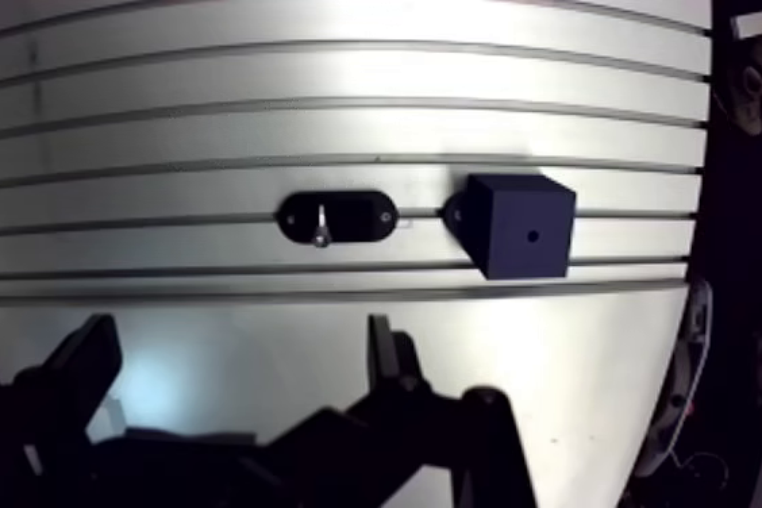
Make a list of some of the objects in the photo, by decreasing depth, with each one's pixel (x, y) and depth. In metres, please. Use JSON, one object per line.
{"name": "black oval plate", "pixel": [351, 216], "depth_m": 0.443}
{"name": "metal bolt", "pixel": [322, 235], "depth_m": 0.415}
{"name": "dark blue box", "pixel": [514, 226], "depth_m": 0.394}

